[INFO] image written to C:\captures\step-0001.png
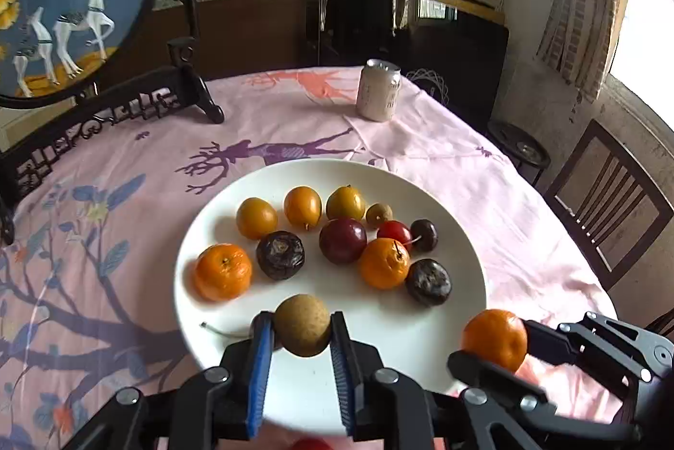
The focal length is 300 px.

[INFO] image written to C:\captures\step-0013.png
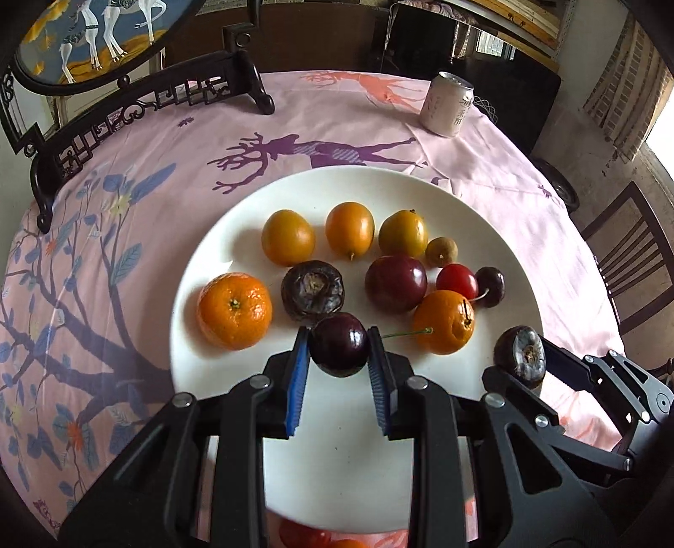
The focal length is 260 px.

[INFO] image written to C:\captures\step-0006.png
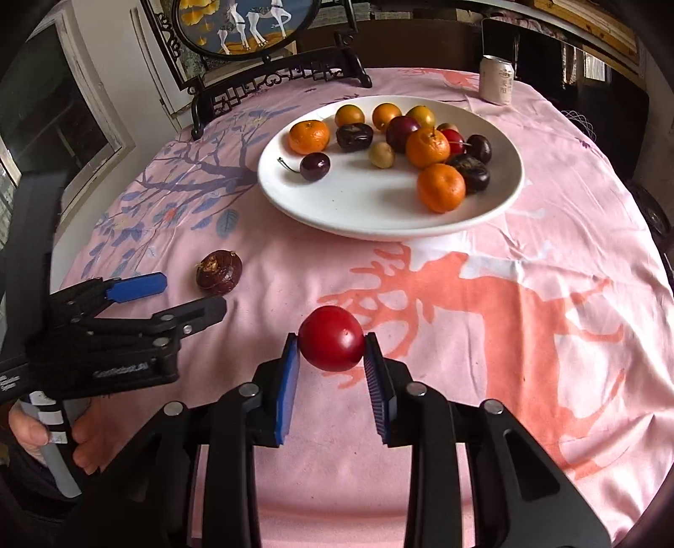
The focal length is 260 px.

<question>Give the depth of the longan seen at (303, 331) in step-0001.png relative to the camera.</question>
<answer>11.0 centimetres.</answer>
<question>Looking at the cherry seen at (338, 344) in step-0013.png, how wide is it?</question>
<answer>I'd estimate 2.7 centimetres.</answer>
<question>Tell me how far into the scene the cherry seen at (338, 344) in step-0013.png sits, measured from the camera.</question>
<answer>Looks like 10.7 centimetres.</answer>
